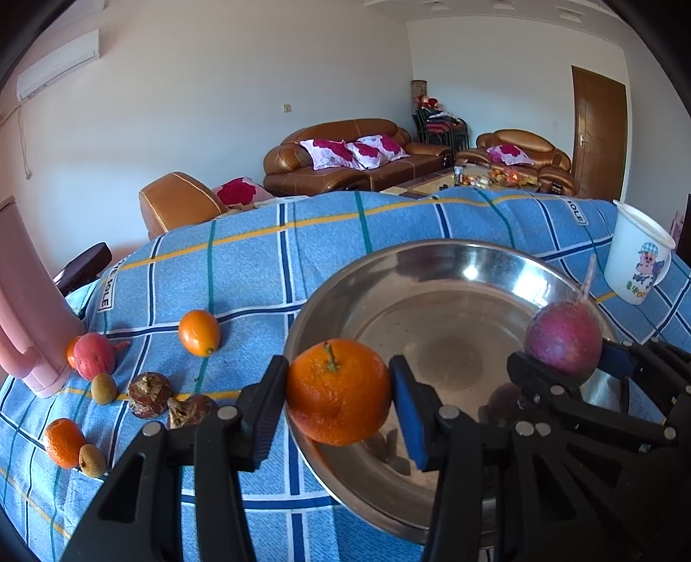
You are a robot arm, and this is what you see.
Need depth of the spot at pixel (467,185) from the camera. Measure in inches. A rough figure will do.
Its depth is about 58 in.
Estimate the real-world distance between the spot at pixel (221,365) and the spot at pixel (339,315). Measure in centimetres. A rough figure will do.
Best guess: 10 cm.
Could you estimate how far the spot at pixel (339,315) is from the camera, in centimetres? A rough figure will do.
I'd estimate 19 cm.
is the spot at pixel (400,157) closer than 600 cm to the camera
Yes
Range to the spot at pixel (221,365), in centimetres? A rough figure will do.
About 19 cm from the camera.
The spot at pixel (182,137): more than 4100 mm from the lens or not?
No
